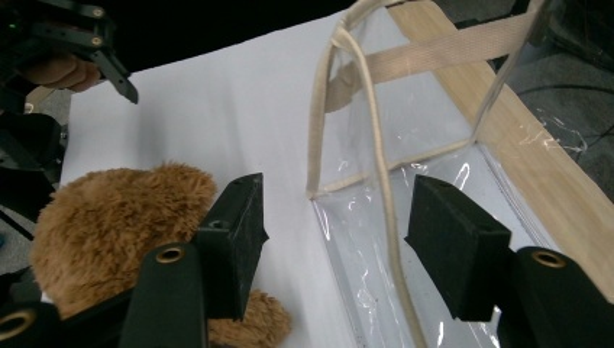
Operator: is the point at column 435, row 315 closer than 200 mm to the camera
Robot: no
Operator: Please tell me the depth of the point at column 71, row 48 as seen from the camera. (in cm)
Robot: 24.5 cm
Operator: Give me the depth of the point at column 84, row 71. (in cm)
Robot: 29.5 cm
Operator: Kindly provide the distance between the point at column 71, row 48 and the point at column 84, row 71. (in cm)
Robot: 5.5 cm
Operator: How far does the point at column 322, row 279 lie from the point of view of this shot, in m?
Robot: 0.303 m
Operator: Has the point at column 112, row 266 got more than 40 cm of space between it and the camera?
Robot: no
